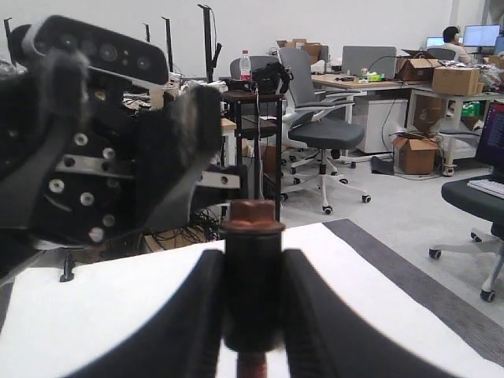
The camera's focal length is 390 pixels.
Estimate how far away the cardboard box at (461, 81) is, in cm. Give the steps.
Real span ≈ 34.3 cm
Edge pixels: (433, 80), (478, 82)
Span in pixels = √((478 - 433)² + (82 - 80)²) = 45 px
Distance from the camera = focal length × real span / span in pixels = 390 × 34.3 / 45 = 297.3 cm
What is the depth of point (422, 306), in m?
0.600
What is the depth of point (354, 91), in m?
3.411
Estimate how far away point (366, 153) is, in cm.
373.2
